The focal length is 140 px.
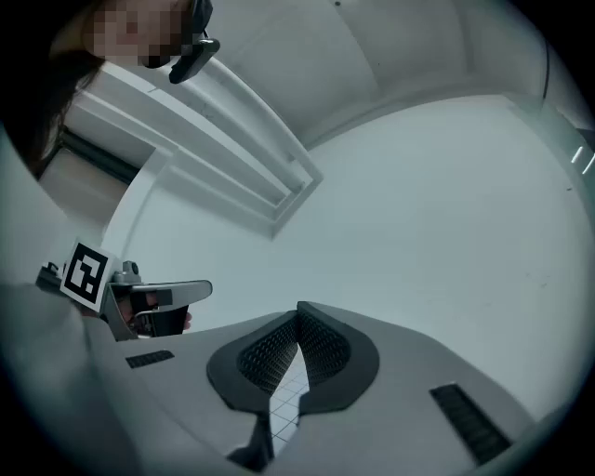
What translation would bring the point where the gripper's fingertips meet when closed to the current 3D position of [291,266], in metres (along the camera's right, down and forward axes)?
(-0.042, 0.155, 0.890)

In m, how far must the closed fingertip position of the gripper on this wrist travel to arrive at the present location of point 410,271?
0.692

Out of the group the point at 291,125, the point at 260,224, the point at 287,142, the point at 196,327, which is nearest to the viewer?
the point at 196,327

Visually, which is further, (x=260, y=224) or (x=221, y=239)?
(x=260, y=224)

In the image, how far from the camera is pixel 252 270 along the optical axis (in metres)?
1.009

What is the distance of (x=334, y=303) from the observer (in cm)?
71.6

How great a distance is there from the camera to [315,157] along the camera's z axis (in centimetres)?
129.8

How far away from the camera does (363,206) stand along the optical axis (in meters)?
0.809

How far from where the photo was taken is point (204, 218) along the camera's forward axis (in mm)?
791

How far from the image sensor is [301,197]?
119.9cm

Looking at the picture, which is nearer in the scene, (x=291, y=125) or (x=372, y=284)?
(x=372, y=284)

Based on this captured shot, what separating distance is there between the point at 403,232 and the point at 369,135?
3.035 feet

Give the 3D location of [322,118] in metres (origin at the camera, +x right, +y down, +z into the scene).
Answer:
(0.356, -1.778, 1.715)

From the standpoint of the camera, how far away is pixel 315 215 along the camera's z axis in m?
1.027

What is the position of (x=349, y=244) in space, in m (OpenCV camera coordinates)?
(0.295, 0.043, 0.789)

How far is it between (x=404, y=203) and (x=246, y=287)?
1130mm

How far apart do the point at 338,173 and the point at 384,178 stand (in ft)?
1.195

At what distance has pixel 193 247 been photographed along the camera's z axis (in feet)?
2.314

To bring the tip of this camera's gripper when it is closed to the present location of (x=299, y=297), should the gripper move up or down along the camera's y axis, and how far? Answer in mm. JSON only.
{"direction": "down", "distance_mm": 329}

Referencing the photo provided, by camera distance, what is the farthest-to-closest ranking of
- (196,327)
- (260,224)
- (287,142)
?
(260,224), (287,142), (196,327)

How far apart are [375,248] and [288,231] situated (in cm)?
67.7

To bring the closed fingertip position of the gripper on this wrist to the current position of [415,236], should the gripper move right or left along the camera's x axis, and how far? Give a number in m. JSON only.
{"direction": "right", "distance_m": 0.582}

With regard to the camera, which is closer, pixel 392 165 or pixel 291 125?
pixel 392 165

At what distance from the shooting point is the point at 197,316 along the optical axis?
2.026 ft

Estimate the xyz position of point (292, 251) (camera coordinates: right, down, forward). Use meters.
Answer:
(-0.044, 0.104, 1.040)

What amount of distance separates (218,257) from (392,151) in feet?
4.560

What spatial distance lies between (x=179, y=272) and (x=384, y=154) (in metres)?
1.487
